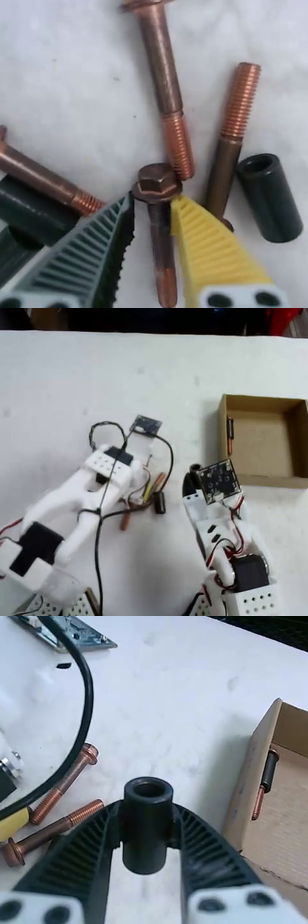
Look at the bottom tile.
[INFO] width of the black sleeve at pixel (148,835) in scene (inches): 0.9
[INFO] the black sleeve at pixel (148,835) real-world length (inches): 1.7
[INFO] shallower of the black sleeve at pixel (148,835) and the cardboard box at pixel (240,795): black sleeve
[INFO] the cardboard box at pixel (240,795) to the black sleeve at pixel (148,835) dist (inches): 5.4
